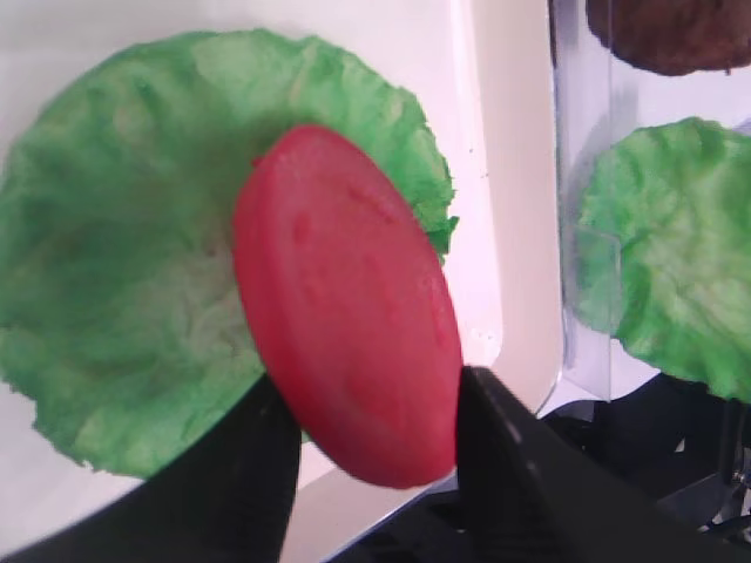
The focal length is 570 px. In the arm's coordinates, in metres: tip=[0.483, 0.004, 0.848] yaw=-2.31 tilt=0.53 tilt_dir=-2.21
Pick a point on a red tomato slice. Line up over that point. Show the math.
Red tomato slice: pixel (345, 292)
Spot straight below the gripper: (381, 388)
Gap right in the picture ≈ -0.009 m
Gap up in the picture ≈ 0.023 m
Picture right, in the arm's axes = (cos(yaw), sin(yaw)) = (cos(-2.31), sin(-2.31)) = (-0.674, -0.739)
Picture up, in the arm's axes = (-sin(yaw), cos(yaw)) = (0.739, -0.674)
Move = gap right × picture right + gap up × picture up = -0.009 × (-0.674, -0.739) + 0.023 × (0.739, -0.674) = (0.023, -0.009) m
Goal = tip + move = (0.483, 0.004) + (0.023, -0.009) = (0.506, -0.005) m
Distance to move = √(0.023² + (-0.009)²) = 0.025 m
Lined up before moving (within 0.02 m)? 0.025 ≥ 0.02, so no
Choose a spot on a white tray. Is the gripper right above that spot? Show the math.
White tray: pixel (473, 58)
Spot straight below the gripper: (381, 388)
Gap right in the picture ≈ 0.072 m
Gap up in the picture ≈ 0.066 m
Picture right, in the arm's axes = (cos(yaw), sin(yaw)) = (cos(-2.31), sin(-2.31)) = (-0.674, -0.739)
Picture up, in the arm's axes = (-sin(yaw), cos(yaw)) = (0.739, -0.674)
Move = gap right × picture right + gap up × picture up = 0.072 × (-0.674, -0.739) + 0.066 × (0.739, -0.674) = (0.000, -0.098) m
Goal = tip + move = (0.483, 0.004) + (0.000, -0.098) = (0.483, -0.094) m
Distance to move = √(0.000² + (-0.098)²) = 0.098 m
Lined up (within 0.02 m)? 0.098 ≥ 0.02, so no
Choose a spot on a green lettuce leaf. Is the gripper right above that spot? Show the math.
Green lettuce leaf: pixel (669, 192)
Spot straight below the gripper: (381, 388)
Gap right in the picture ≈ 0.149 m
Gap up in the picture ≈ 0.017 m
Picture right, in the arm's axes = (cos(yaw), sin(yaw)) = (cos(-2.31), sin(-2.31)) = (-0.674, -0.739)
Picture up, in the arm's axes = (-sin(yaw), cos(yaw)) = (0.739, -0.674)
Move = gap right × picture right + gap up × picture up = 0.149 × (-0.674, -0.739) + 0.017 × (0.739, -0.674) = (-0.088, -0.122) m
Goal = tip + move = (0.483, 0.004) + (-0.088, -0.122) = (0.395, -0.118) m
Distance to move = √((-0.088)² + (-0.122)²) = 0.150 m
Lined up (within 0.02 m)? 0.150 ≥ 0.02, so no
